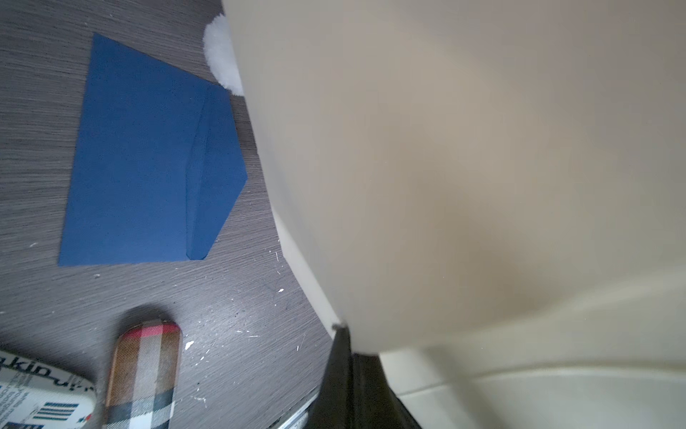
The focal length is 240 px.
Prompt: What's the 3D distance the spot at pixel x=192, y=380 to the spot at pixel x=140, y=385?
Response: 8.0 centimeters

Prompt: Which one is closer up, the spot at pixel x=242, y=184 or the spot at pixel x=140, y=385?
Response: the spot at pixel x=140, y=385

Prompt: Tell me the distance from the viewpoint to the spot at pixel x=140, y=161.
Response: 27.1 centimeters

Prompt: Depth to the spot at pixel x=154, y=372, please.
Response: 26.0 centimeters

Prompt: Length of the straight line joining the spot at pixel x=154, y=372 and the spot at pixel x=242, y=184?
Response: 22.7 centimeters

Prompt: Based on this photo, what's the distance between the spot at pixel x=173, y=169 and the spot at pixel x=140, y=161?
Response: 3.1 centimeters

